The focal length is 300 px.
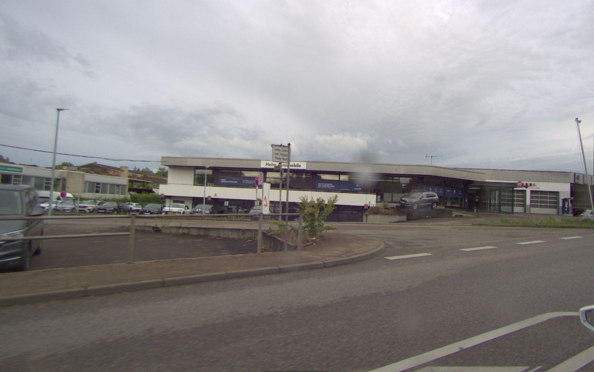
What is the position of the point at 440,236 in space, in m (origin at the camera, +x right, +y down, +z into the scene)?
(5.07, 1.66, 10.94)

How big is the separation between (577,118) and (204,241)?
25.8 m

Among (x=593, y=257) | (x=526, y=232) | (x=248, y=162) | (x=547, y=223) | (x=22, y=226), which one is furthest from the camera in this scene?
(x=248, y=162)

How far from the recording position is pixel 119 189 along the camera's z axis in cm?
6665

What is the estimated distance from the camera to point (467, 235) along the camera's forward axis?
434 inches

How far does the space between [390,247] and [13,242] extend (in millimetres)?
8591

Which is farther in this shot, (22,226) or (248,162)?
(248,162)

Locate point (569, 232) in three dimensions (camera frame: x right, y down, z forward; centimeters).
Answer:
(1080, 170, 1219)

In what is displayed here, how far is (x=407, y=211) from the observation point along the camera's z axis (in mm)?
29438

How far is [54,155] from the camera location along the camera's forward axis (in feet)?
54.3

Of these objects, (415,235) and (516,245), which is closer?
(516,245)

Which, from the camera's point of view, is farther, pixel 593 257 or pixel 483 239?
pixel 483 239

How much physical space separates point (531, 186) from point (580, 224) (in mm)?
31043

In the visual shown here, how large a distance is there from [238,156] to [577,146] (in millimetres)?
29826

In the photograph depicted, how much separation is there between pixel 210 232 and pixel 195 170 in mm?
27687

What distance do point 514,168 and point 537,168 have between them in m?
3.01

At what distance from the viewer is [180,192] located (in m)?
36.3

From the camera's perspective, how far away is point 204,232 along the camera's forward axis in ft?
42.9

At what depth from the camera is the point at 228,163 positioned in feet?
117

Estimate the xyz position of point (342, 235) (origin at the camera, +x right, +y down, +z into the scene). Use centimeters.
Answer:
(144, 151, 1022)

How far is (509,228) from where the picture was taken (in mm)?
14036

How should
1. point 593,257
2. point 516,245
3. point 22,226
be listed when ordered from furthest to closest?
1. point 516,245
2. point 593,257
3. point 22,226

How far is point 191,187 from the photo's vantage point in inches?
1422
